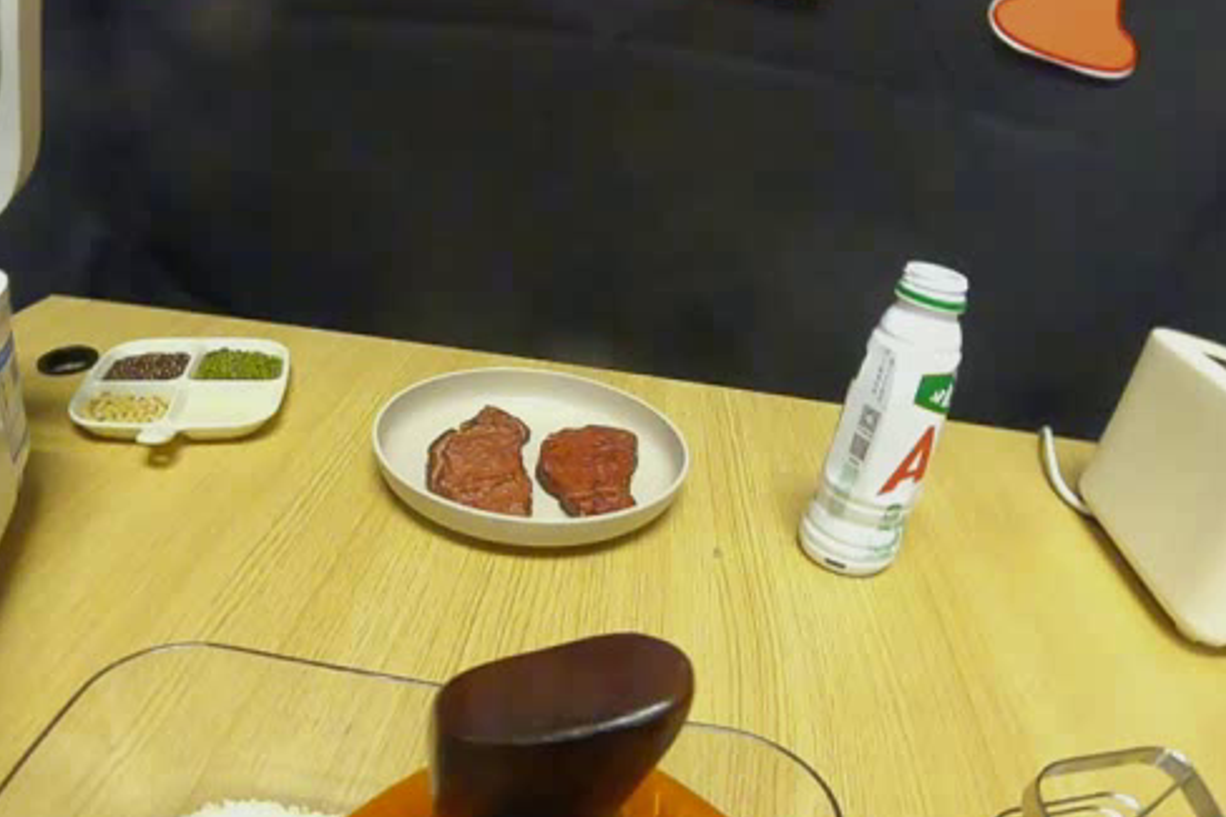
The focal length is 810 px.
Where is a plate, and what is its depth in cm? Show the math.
Position in the image: (564, 400)
Endpoints: (378, 457), (689, 457)
Size in pixels = 689 - 378 = 311 px
True size ≈ 20.0 cm
Depth = focal length * true size / size in pixels = 810 * 20.0 / 311 = 52.1 cm
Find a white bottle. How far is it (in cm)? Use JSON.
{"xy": [908, 370], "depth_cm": 37.3}
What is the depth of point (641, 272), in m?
0.707
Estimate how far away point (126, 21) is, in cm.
67.6
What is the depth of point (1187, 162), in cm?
52.9
